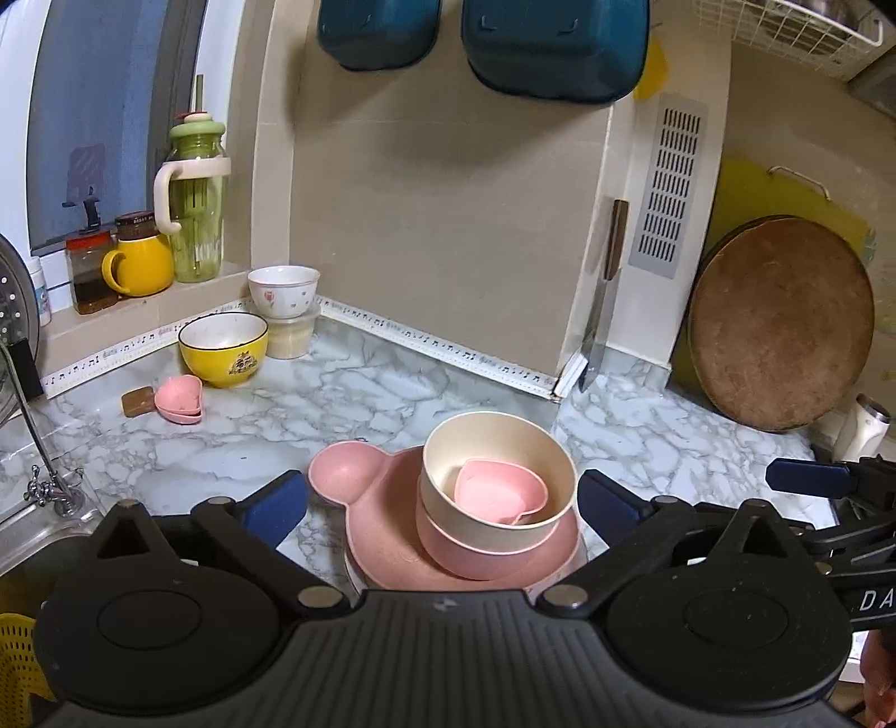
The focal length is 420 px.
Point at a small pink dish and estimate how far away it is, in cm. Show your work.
Pixel: (499, 491)
Edges: (455, 483), (547, 501)
Apparent span = sqrt((547 - 455)^2 + (501 - 483)^2) = 94 px
Real span ≈ 7.3 cm
Distance = focal length * real span / apparent span = 420 * 7.3 / 94 = 32.6 cm
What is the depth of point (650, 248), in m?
0.598
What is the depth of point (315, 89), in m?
0.518
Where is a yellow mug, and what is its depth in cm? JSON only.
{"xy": [144, 269], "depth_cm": 45.1}
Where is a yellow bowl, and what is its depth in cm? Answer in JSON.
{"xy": [228, 360], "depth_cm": 47.9}
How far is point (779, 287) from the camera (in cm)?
49.2
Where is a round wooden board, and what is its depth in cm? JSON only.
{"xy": [782, 304], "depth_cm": 50.0}
